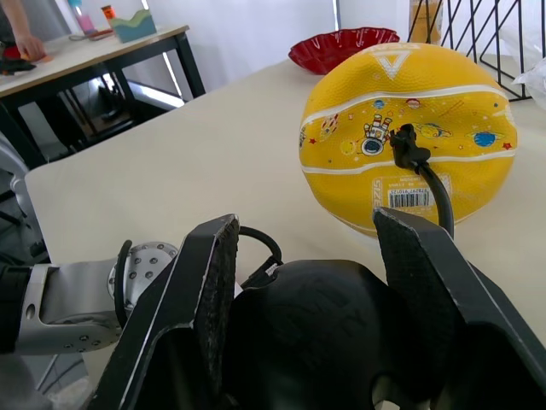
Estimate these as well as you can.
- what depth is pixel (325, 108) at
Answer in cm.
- approximately 25.8cm
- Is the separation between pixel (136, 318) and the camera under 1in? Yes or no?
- no
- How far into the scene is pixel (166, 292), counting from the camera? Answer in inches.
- approximately 2.4in
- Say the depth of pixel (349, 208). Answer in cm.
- approximately 26.3cm
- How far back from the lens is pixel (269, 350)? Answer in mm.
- approximately 69mm
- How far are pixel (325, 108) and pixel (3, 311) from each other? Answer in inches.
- approximately 10.3in
